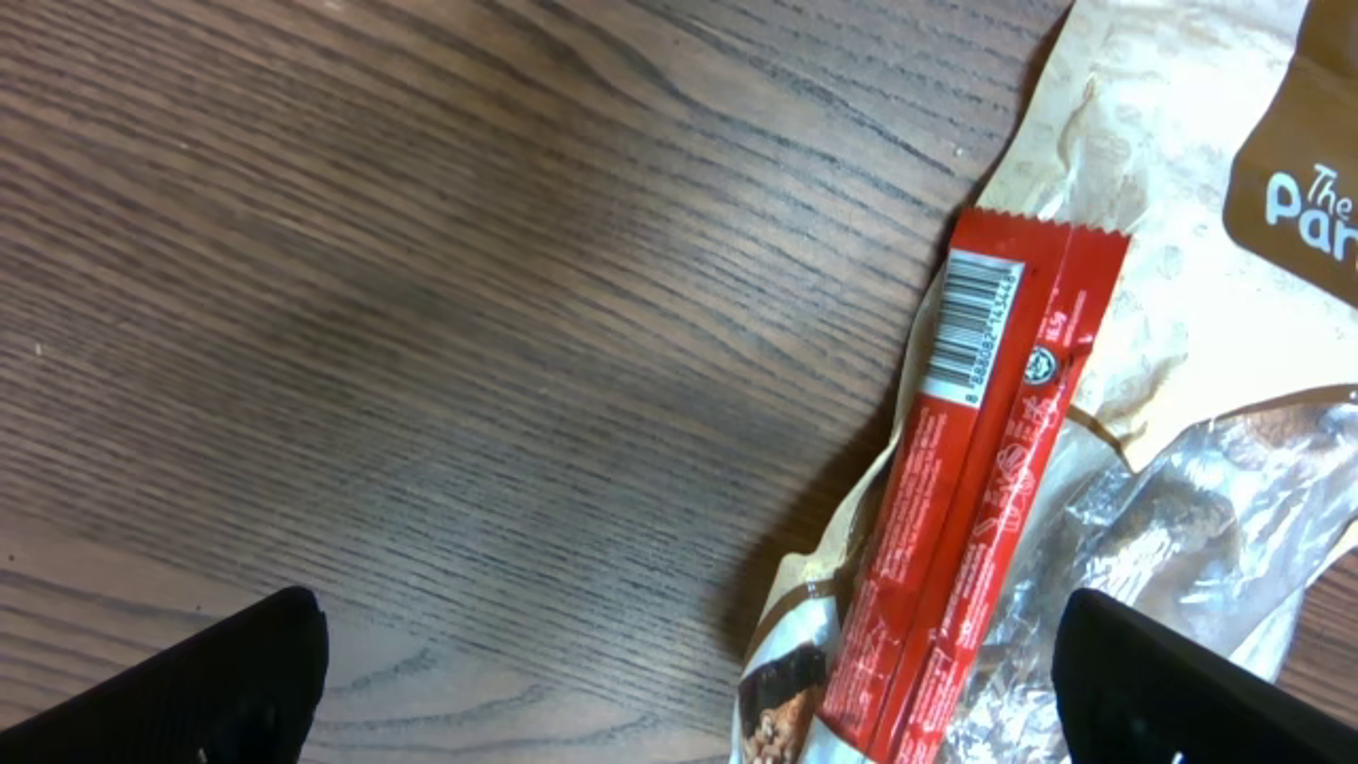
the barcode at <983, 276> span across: 12 millimetres
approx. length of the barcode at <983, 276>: 32 millimetres
